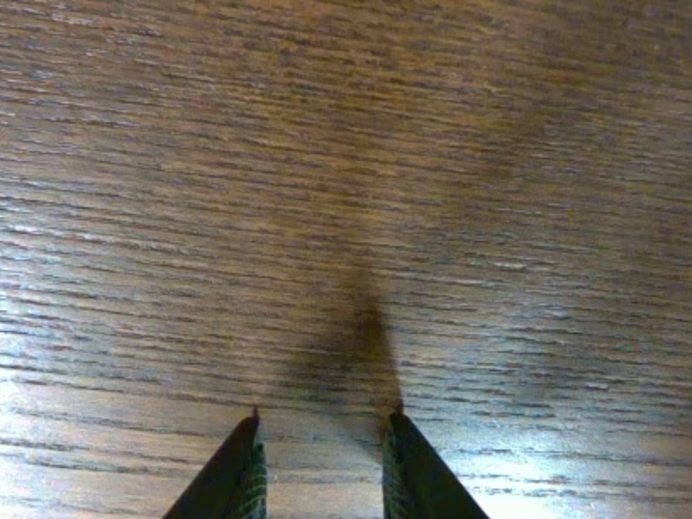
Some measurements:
- How far away does the spot at pixel (226, 319) sit from the point where this was shot (cm)? A rough figure will do.
= 9
- Report the point-to-point distance between the spot at pixel (226, 319) and the spot at pixel (289, 445). In cm, please. A rough figure will do.
= 3
- how far is it the spot at pixel (94, 263) to the spot at pixel (228, 99)
In cm, please. A rough figure will do.
= 3
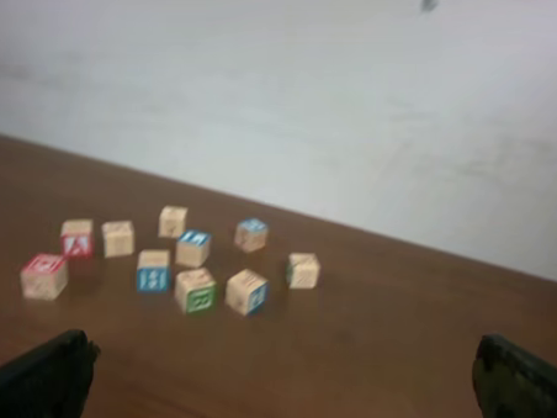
- How far away does the spot at pixel (462, 291) sit from the point where this was shot (cm)? A rough figure will do.
= 53
- Report the point-to-point distance between the spot at pixel (304, 264) and the spot at pixel (496, 151). In cm, please. A rough figure will do.
= 32
- how far is it the spot at pixel (523, 338) to the spot at pixel (49, 163)
In cm, please. A rough figure will do.
= 74
